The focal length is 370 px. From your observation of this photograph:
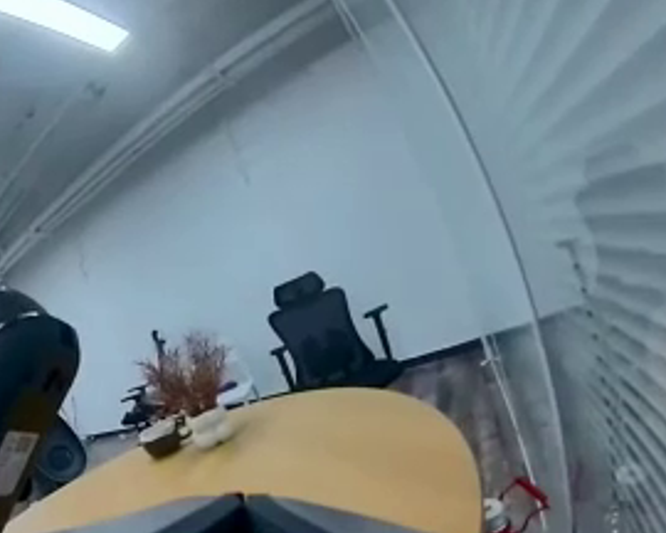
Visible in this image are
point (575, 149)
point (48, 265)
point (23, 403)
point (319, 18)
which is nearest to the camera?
point (23, 403)

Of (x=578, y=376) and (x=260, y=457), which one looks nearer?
(x=578, y=376)

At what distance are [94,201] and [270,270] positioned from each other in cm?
245.0

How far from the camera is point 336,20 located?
308.0cm

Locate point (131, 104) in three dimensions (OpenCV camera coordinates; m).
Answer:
(-1.985, -1.732, 3.343)

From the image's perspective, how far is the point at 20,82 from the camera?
2.612 meters

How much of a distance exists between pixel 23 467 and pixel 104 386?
16.116 feet

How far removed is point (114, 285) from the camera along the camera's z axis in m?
3.835

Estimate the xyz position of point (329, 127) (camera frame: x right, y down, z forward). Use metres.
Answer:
(-0.007, -1.209, 3.199)

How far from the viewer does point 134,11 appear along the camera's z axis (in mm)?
2646

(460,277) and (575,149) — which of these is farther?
(460,277)

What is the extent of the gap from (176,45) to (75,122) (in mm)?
1315

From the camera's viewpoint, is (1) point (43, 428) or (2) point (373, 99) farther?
(2) point (373, 99)

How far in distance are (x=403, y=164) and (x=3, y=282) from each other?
5.938 m

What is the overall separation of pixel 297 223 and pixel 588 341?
3.059 m

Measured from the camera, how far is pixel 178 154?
3.564 m

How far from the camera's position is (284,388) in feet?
11.345

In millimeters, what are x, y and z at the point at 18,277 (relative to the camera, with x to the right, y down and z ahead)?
(-4659, 59, 4321)

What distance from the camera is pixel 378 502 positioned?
0.412m

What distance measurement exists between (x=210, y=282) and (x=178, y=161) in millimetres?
1313

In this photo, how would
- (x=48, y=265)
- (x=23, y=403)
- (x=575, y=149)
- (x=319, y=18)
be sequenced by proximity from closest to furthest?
1. (x=23, y=403)
2. (x=575, y=149)
3. (x=319, y=18)
4. (x=48, y=265)

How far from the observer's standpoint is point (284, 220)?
334.6cm

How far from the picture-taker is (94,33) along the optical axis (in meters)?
1.878
